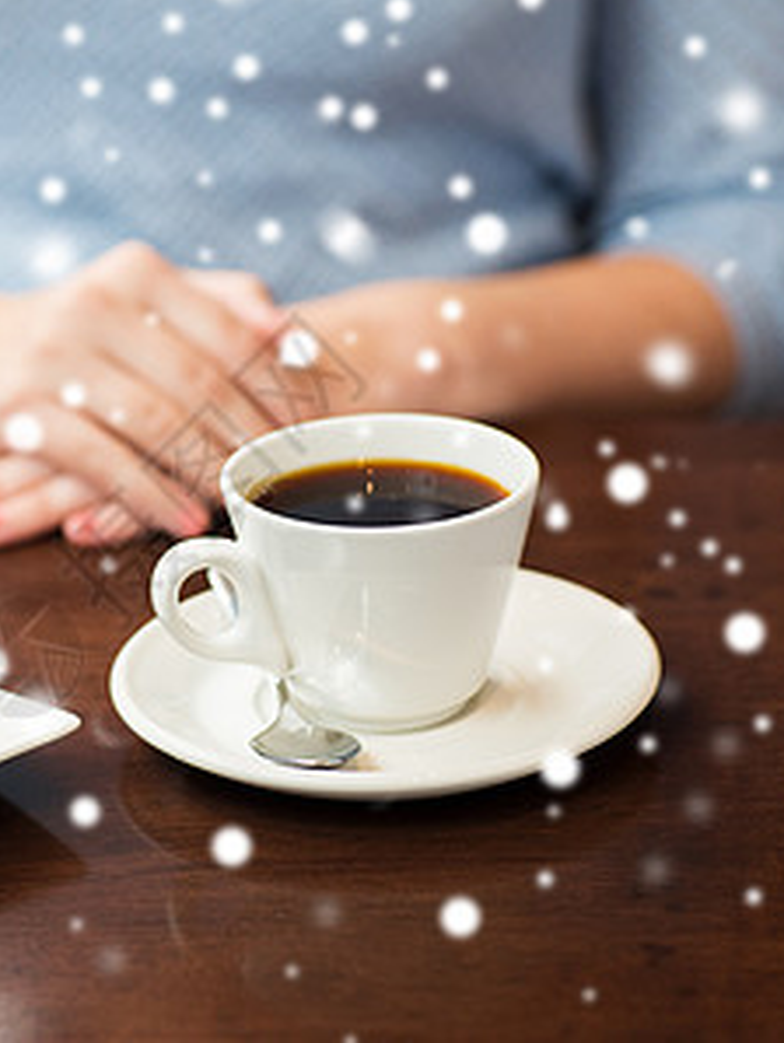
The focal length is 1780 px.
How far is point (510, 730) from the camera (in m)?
0.660
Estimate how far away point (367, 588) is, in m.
0.633
